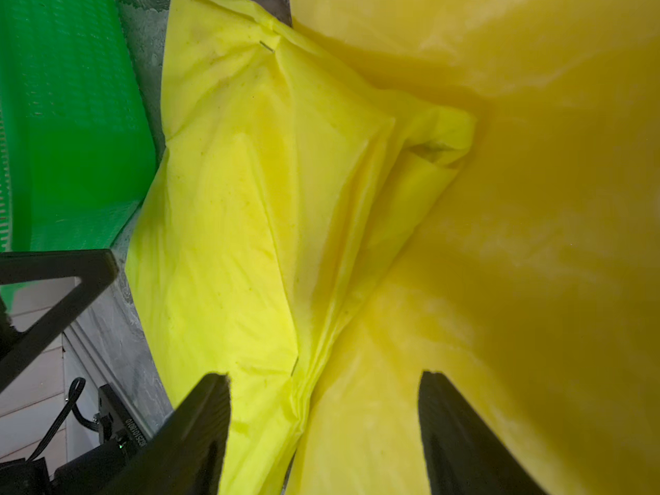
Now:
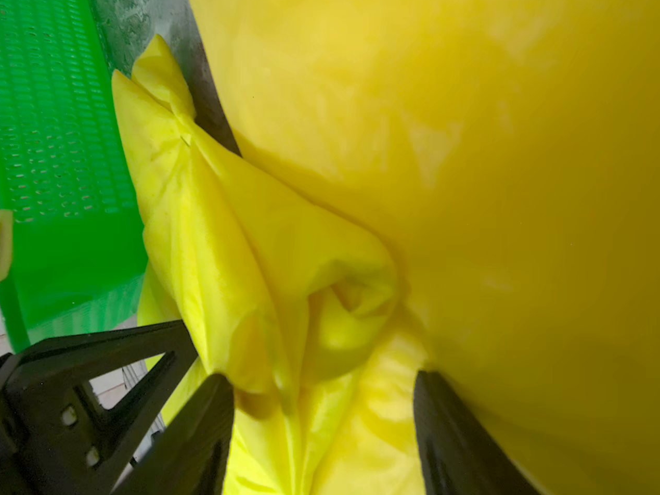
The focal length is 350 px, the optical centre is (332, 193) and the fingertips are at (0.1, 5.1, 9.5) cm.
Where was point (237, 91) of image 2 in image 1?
out of view
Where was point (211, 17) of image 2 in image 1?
out of view
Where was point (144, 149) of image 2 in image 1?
[204, 56]
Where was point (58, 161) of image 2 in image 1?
[68, 73]
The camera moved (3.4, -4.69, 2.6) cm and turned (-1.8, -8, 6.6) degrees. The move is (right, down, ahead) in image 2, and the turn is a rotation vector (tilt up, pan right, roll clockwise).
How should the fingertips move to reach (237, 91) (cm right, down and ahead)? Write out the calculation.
Same point in image 1: out of view, so can't triangulate
Depth by eye ≈ 10.5 cm
Right of the camera ≈ -2.8 cm
Down from the camera ≈ -2.9 cm
From the fingertips = (right, down, depth) - fingertips = (-2.8, -2.9, 10.5) - (0.1, 5.1, 9.5) = (-2.9, -8.0, 1.0) cm
Between the fingers? no
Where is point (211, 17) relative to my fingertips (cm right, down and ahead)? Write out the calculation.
Same point in image 1: out of view, so can't triangulate
Depth by eye ≈ 10.4 cm
Right of the camera ≈ -3.6 cm
Down from the camera ≈ -4.9 cm
From the fingertips = (right, down, depth) - fingertips = (-3.6, -4.9, 10.4) - (0.1, 5.1, 9.5) = (-3.7, -10.0, 0.9) cm
Between the fingers? no
